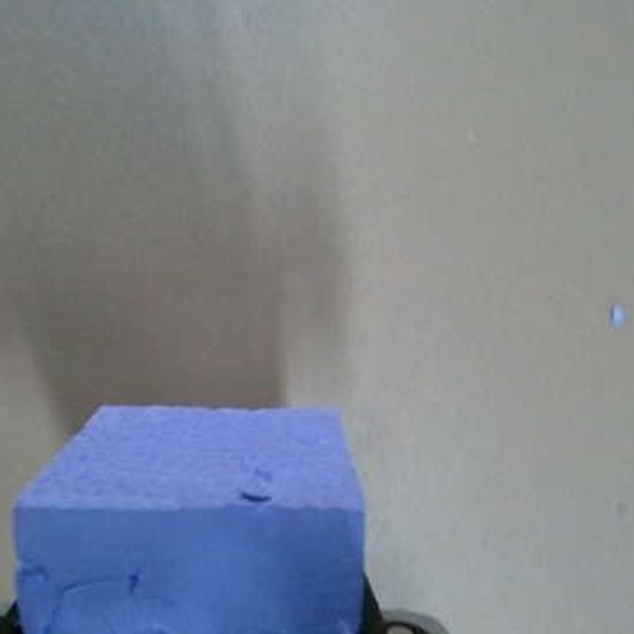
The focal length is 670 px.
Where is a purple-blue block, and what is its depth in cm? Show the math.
Location: (187, 539)
Edge pixels: (18, 577), (362, 577)
Size in pixels = 362 - 18 = 344 px
Physical size ~ 5.8 cm
Depth = focal length * physical size / size in pixels = 670 * 5.8 / 344 = 11.3 cm
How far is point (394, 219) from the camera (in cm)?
20.1
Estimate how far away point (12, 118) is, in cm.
19.2
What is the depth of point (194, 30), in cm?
18.9
